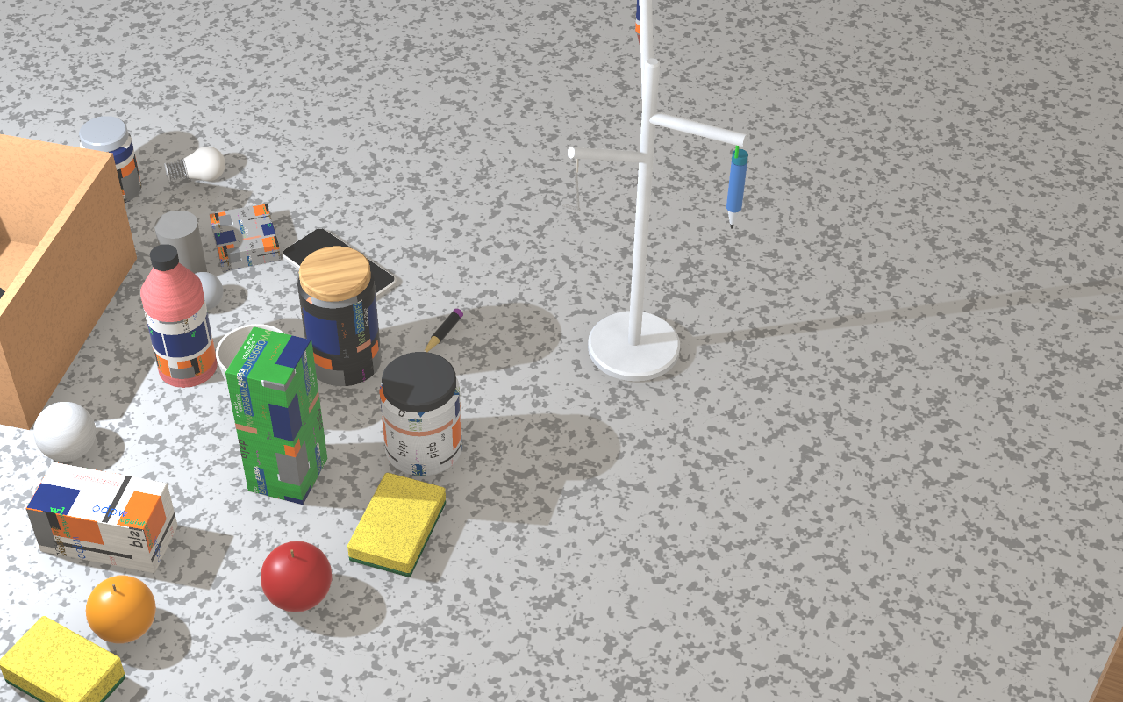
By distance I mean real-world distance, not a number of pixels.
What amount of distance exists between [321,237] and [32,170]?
1.182 feet

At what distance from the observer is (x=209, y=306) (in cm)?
198.8

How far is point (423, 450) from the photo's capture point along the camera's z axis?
179.1 centimetres

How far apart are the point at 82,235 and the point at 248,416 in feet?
1.206

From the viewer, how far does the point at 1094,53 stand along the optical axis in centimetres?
241.3

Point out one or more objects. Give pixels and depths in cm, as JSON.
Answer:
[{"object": "box", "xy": [245, 237], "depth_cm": 206.1}, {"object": "marker", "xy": [444, 329], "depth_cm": 197.4}]

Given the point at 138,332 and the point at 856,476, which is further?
the point at 138,332

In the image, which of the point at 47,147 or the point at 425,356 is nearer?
the point at 425,356

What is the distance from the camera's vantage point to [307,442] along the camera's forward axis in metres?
1.766

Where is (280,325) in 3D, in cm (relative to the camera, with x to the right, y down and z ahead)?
(-34.3, -3.0, 199.2)

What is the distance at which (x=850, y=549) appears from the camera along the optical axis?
1765 mm

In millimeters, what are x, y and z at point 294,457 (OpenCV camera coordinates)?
(-284, 114, 1740)

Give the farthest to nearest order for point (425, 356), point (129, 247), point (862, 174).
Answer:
1. point (862, 174)
2. point (129, 247)
3. point (425, 356)

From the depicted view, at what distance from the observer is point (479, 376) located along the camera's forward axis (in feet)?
6.355

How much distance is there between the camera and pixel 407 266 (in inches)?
81.48

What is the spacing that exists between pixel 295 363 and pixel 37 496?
30.7 centimetres

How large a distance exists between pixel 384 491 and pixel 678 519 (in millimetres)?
323

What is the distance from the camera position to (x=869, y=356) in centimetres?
196.9
